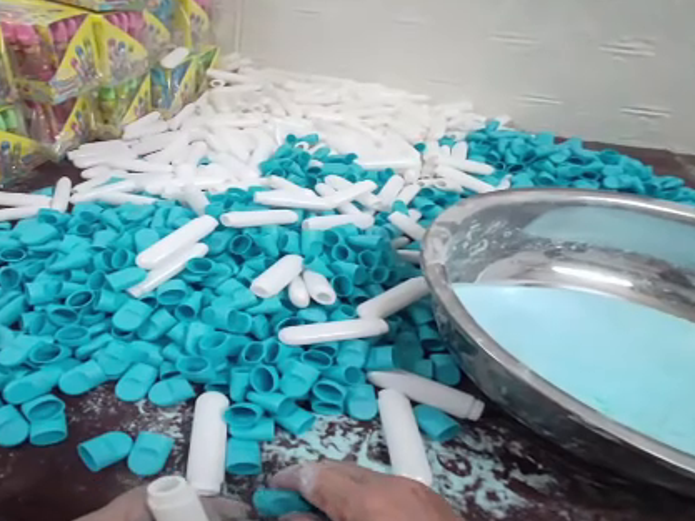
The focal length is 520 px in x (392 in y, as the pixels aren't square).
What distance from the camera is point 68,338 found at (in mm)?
369

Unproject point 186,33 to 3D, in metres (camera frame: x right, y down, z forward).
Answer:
(-0.245, -0.468, 0.755)

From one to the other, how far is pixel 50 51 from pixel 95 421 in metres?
0.508

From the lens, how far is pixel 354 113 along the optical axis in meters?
0.808

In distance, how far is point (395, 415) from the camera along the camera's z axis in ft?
1.303

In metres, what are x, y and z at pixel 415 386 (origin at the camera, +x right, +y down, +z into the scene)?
(0.047, 0.125, 0.420)

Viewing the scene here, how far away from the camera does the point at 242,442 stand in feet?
1.154

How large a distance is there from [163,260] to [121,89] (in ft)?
1.380

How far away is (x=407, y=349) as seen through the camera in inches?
18.20

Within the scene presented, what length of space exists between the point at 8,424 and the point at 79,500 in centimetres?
7.9

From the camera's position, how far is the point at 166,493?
0.241 meters

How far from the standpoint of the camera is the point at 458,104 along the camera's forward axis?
96.5cm

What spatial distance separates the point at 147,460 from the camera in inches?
12.68

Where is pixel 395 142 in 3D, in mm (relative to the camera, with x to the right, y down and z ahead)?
(64, -222, 761)

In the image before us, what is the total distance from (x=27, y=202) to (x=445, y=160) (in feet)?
1.799

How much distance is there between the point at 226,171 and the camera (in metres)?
0.608

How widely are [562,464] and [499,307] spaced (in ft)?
0.554
